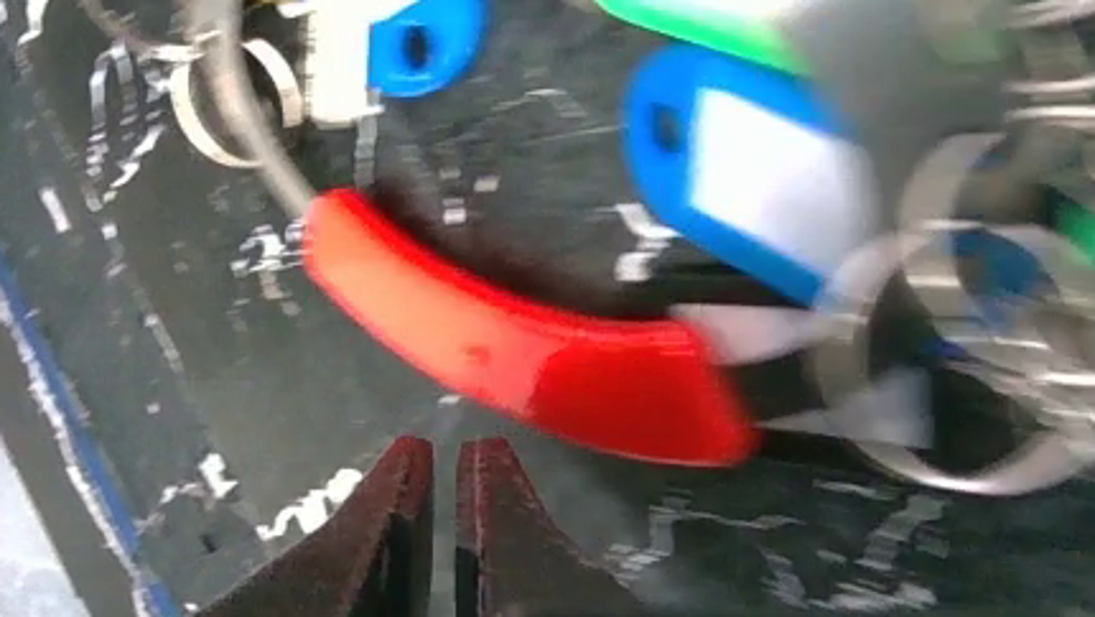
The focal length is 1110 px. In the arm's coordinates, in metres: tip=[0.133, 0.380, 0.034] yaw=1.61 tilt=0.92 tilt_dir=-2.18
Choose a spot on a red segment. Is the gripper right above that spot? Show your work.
Red segment: pixel (612, 381)
Spot straight below the gripper: (531, 417)
Gap right in the image ≈ 0.023 m
Gap up in the image ≈ 0.016 m
Image right, in the arm's axes = (cos(yaw), sin(yaw)) = (cos(1.61), sin(1.61)) = (-0.039, 0.999)
Image up, in the arm's axes = (-sin(yaw), cos(yaw)) = (-0.999, -0.039)
Move = gap right * image right + gap up * image up = 0.023 * (-0.039, 0.999) + 0.016 * (-0.999, -0.039) = (-0.017, 0.022) m
Target = tip + move = (0.133, 0.380) + (-0.017, 0.022) = (0.116, 0.402) m
Length of the move = sqrt((-0.017)^2 + 0.022^2) = 0.028 m
Lined up (within 0.02 m)? 0.028 >= 0.02, so no
